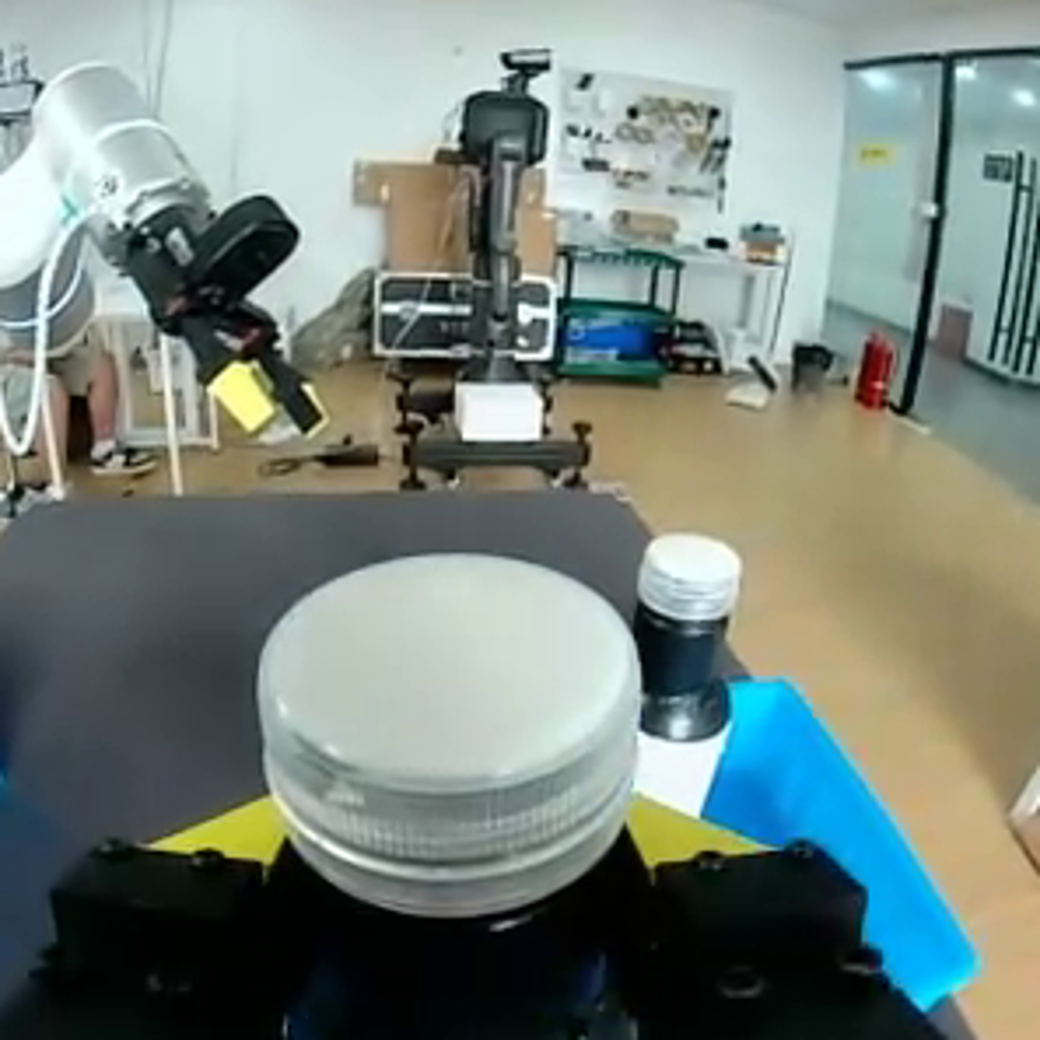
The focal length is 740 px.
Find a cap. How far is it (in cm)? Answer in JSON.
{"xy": [449, 698], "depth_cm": 7.4}
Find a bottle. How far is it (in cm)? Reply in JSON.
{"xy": [691, 576], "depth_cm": 27.7}
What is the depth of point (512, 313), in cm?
263.7
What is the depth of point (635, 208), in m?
4.218
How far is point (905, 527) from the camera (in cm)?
257.5
